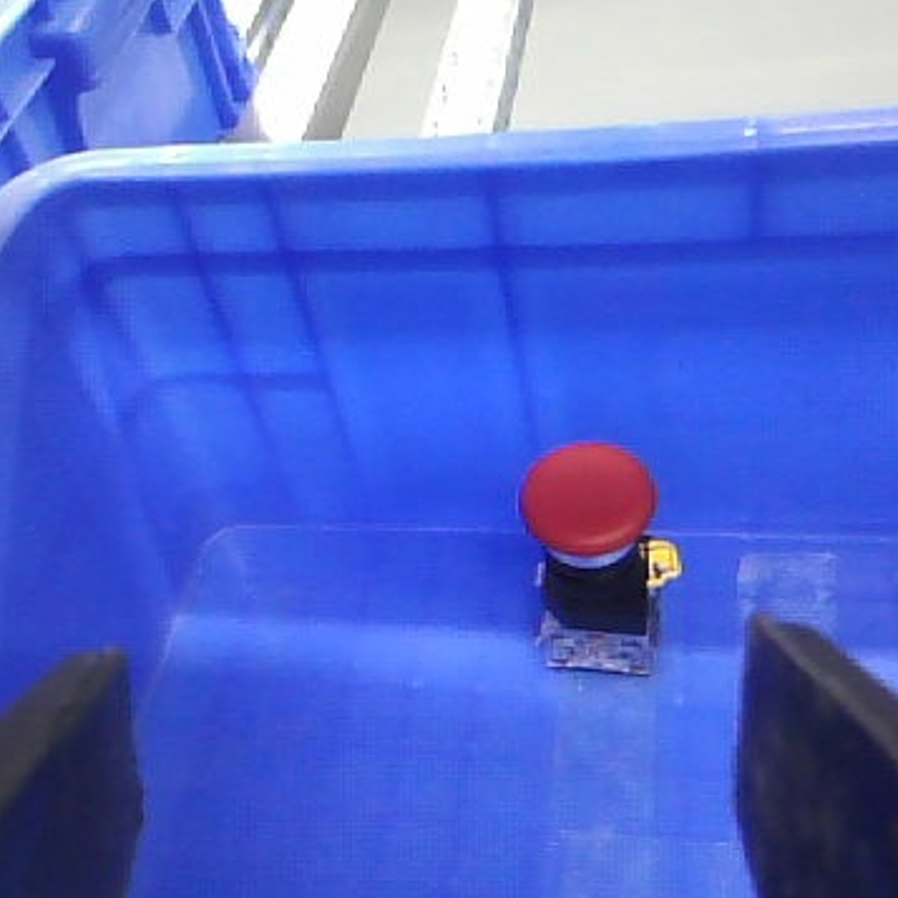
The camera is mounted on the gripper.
Is the blue crate at x=207, y=416 left or right of the gripper, and by how much (cm)? No need to be exact. left 7 cm
I need to center on the red button. Shift left or right? right
How far should I advance the hand so its fingertips are level with the red button (cm)? No need to be exact. around 21 cm
How far off is the blue crate at x=207, y=416 from whoever took this picture (cm)? No need to be exact. around 41 cm
